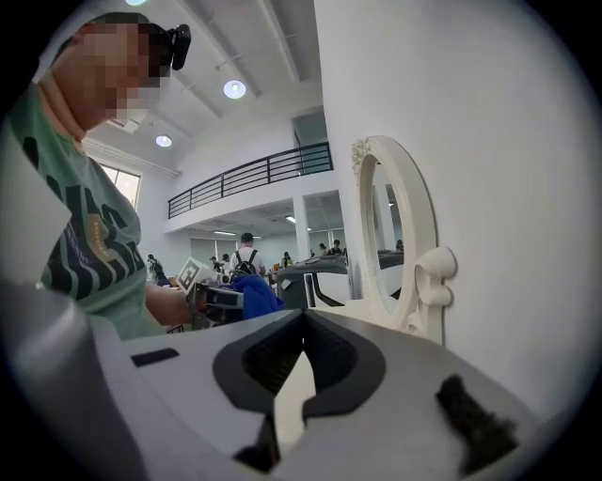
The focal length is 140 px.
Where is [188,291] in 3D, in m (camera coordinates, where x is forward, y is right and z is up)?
(0.212, -0.211, -0.097)

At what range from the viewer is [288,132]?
10.769 ft

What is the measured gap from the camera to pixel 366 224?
2.278ft

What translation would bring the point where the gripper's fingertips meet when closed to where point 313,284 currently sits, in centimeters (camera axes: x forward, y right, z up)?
(106.0, 9.6, -32.5)

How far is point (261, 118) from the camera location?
3.360 meters

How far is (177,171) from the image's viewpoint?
386.5 cm

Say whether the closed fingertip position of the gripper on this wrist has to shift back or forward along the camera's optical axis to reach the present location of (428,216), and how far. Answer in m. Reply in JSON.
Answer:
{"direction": "forward", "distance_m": 0.089}

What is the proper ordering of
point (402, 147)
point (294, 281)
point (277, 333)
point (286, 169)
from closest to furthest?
point (277, 333) → point (402, 147) → point (294, 281) → point (286, 169)

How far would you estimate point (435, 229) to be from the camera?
19.1 cm

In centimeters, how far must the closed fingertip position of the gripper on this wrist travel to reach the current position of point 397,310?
30.6

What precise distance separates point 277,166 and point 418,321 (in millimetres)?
3733

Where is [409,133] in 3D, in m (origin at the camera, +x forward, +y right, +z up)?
(0.204, 0.211, 0.210)

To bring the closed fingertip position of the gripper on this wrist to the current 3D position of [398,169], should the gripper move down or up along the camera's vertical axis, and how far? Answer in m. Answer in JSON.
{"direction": "up", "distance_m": 0.188}

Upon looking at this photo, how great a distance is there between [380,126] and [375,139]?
0.086 meters

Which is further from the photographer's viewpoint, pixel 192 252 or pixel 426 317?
pixel 192 252

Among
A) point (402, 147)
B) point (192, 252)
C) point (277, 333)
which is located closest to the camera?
point (277, 333)

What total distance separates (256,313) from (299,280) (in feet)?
3.370

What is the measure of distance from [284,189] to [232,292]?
10.133ft

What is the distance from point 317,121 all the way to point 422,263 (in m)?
4.608

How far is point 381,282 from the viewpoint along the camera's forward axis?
2.006 feet

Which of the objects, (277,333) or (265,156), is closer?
(277,333)

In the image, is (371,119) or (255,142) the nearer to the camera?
(371,119)

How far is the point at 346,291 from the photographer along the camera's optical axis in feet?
3.847

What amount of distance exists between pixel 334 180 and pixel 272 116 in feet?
9.265

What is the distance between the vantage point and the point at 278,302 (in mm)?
240

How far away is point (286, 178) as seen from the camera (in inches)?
124.03

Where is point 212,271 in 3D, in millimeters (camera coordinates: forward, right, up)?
(260, -187, -65)
